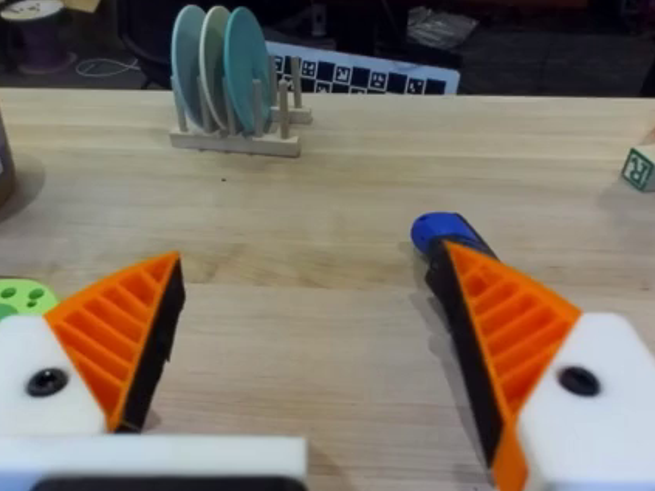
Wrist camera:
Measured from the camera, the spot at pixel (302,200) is 19 inches away.
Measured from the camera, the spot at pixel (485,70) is 110 inches away.
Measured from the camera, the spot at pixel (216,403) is 13 inches away.
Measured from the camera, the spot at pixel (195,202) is 19 inches away.
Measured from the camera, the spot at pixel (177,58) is 19 inches away.
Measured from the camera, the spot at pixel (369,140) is 22 inches away.
